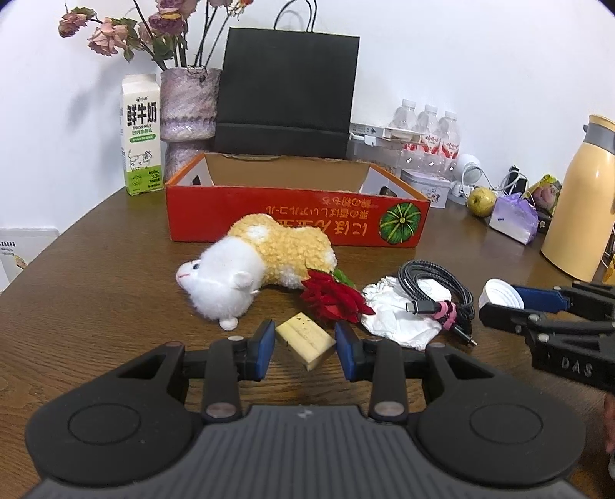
**Question:** Tell me if point (x=171, y=97) is nearer to the camera than 30 cm.
**Answer:** No

**Question:** Which is closer to the camera if you compare point (x=355, y=304) and point (x=147, y=162)? Tell me briefly.
**Answer:** Of point (x=355, y=304) and point (x=147, y=162), the lower depth value goes to point (x=355, y=304).

**Question:** Tell me how far into the scene point (x=490, y=297) sits, measured from the camera. Tell me briefly.
**Answer:** Along the camera's viewing axis, point (x=490, y=297) is 18.9 cm out.

**Question:** Which sits further from the lens, point (x=344, y=15) or point (x=147, y=100)? Tell me briefly.
**Answer:** When point (x=147, y=100) and point (x=344, y=15) are compared by camera distance, the farther is point (x=344, y=15).

